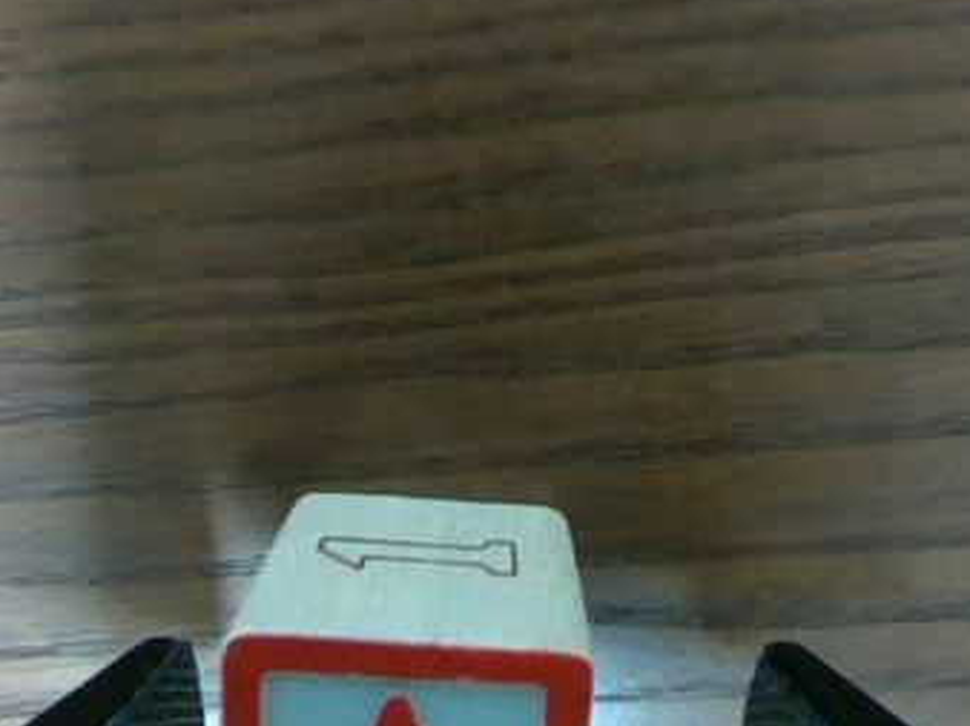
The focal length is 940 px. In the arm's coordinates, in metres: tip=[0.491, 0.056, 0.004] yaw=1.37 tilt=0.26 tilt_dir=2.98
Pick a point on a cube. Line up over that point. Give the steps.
Cube: pixel (408, 641)
Where the gripper would land: (454, 689)
Gap right in the image ≈ -0.003 m
Gap up in the image ≈ 0.015 m
Image right, in the arm's axes = (cos(yaw), sin(yaw)) = (cos(1.37), sin(1.37)) = (0.199, 0.980)
Image up, in the arm's axes = (-sin(yaw), cos(yaw)) = (-0.980, 0.199)
Move = gap right · image right + gap up · image up = -0.003 · (0.199, 0.980) + 0.015 · (-0.980, 0.199) = (-0.015, 0.000) m
Target = tip + move = (0.491, 0.056) + (-0.015, 0.000) = (0.476, 0.056) m
Distance to move = √((-0.015)² + 0.000²) = 0.015 m
Lined up to begin with (within 0.02 m)? 0.015 < 0.02, so yes
